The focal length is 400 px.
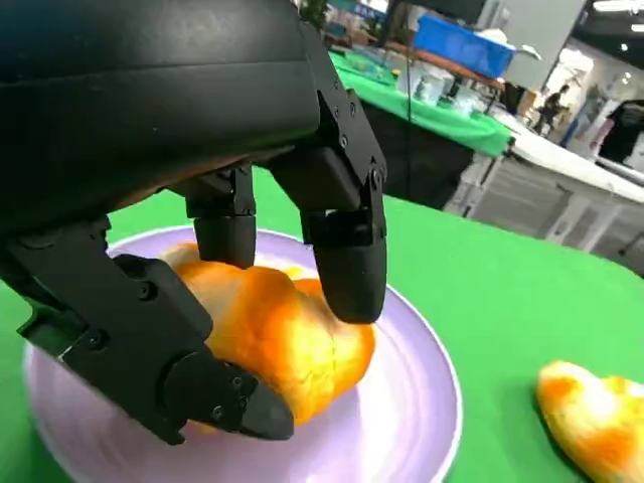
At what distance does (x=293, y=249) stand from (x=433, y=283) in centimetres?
13.6

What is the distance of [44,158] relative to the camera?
2.15 inches

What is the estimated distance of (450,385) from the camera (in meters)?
0.197

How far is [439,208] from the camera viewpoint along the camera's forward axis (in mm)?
1002

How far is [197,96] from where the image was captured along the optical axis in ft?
0.216

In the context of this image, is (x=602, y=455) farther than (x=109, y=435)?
Yes

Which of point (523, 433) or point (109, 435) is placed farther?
point (523, 433)

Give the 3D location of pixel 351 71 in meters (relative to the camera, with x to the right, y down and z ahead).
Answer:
(0.055, -0.392, 0.901)

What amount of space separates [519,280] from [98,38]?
1.407 feet

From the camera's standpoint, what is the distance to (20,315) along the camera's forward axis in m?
0.186

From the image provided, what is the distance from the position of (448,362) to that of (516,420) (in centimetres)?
6.4

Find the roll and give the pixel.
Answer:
(278,333)

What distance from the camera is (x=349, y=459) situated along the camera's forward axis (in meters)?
0.170

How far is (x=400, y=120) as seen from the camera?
87.9cm

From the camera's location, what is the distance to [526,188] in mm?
4081

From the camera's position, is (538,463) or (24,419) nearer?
(24,419)

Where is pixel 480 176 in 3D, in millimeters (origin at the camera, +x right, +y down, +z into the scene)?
(374, -163, 968)

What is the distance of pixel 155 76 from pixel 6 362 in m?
0.166
